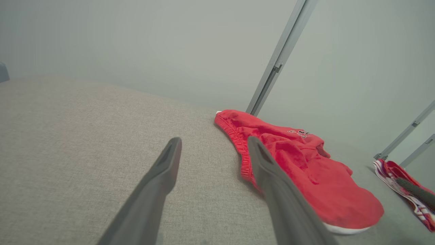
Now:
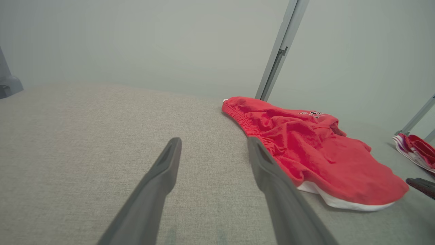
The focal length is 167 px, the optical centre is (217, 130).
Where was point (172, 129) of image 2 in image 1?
[163, 137]
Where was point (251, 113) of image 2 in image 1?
[243, 128]
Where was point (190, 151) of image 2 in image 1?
[180, 162]
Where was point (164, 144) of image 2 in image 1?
[154, 153]
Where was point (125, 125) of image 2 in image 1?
[115, 129]
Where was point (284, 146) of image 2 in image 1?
hidden
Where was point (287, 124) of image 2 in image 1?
[276, 143]
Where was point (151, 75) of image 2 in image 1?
[146, 77]
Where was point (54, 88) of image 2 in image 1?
[43, 82]
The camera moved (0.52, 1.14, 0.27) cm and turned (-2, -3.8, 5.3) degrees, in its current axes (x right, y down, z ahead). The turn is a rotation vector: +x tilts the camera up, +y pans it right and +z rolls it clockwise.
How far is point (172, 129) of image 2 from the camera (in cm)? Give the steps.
In image 1: (163, 137)
Lens distortion: small
Without the rotation = (163, 137) rotated by (2, 3.8, -5.3) degrees = (176, 135)
Parallax in y = 135 − 129 = 6 px, too small to triangulate
Depth ≈ 26.8 cm
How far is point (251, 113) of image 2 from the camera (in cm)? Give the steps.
In image 1: (243, 128)
Lens distortion: small
Without the rotation = (243, 128) rotated by (2, 3.8, -5.3) degrees = (254, 119)
Parallax in y = 119 − 113 = 6 px, too small to triangulate
Depth ≈ 31.4 cm
